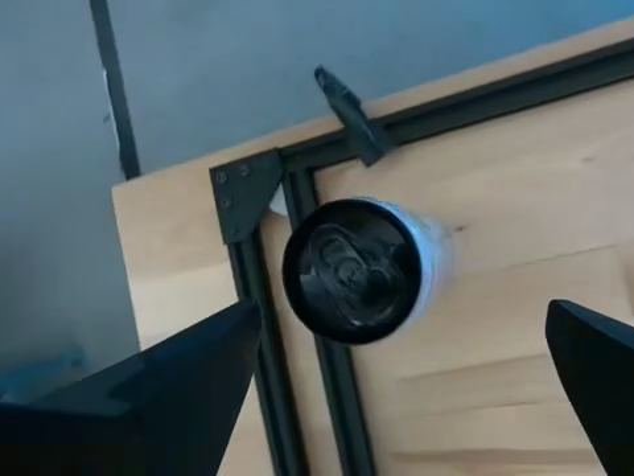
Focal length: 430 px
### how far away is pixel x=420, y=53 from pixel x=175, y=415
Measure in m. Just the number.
1.153

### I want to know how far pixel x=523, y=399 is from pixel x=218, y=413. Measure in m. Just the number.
0.263

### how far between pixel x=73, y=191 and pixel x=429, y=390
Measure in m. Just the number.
1.553

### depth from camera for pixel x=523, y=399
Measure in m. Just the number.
0.278

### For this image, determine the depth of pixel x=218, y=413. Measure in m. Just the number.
0.085

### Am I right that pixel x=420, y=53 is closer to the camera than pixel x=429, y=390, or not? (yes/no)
no

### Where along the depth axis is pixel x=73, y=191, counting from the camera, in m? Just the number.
1.536

